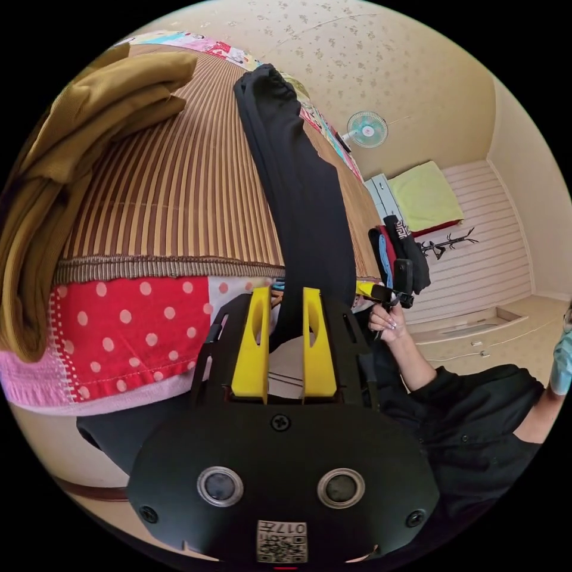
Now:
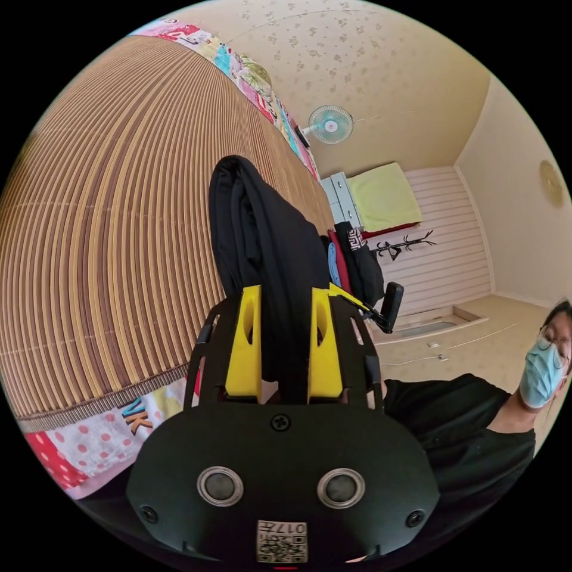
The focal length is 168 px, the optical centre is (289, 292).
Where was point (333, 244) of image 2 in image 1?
[383, 236]
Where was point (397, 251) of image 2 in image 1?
[441, 250]
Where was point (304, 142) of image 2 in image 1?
[345, 148]
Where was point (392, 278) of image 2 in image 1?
[437, 278]
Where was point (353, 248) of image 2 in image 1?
[401, 237]
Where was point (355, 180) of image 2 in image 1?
[396, 181]
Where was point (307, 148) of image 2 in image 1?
[348, 153]
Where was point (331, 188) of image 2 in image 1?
[374, 190]
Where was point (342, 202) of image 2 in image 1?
[385, 203]
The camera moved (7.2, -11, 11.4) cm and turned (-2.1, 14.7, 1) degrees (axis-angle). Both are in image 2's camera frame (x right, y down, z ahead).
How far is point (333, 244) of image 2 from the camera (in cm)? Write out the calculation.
In image 1: (383, 236)
Lens distortion: too large to triangulate
Depth ≈ 76.4 cm
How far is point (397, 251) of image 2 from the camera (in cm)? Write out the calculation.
In image 1: (441, 250)
Lens distortion: too large to triangulate
Depth ≈ 226.8 cm
